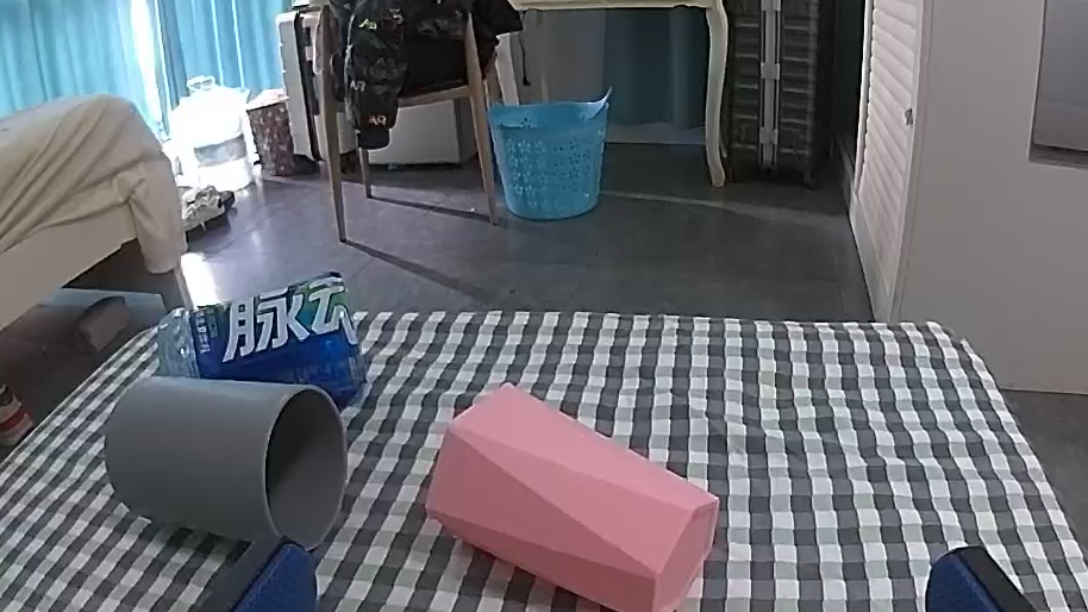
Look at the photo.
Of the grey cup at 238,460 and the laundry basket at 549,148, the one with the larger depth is the laundry basket.
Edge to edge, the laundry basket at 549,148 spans 29.8 cm.
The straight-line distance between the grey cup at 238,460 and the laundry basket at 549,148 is 180.6 cm.
